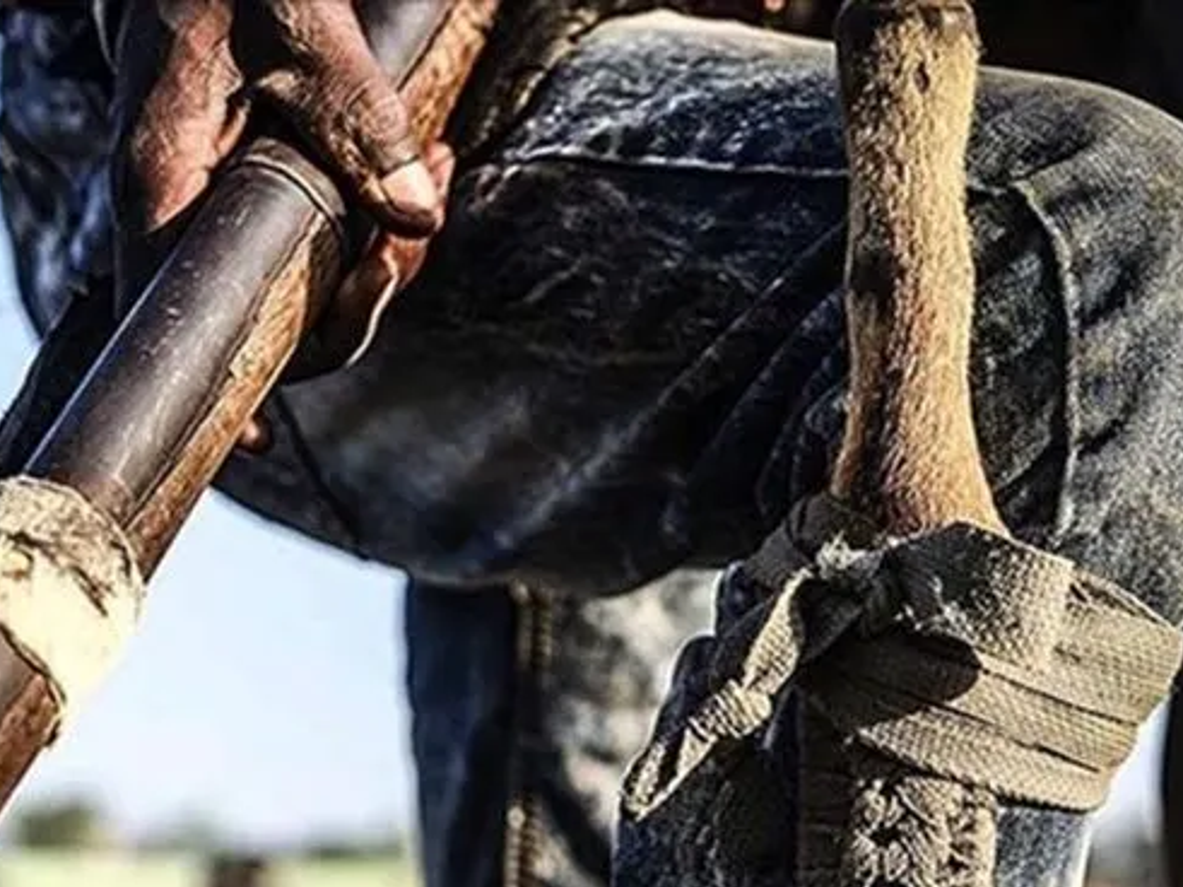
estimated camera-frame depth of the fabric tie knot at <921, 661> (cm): 141
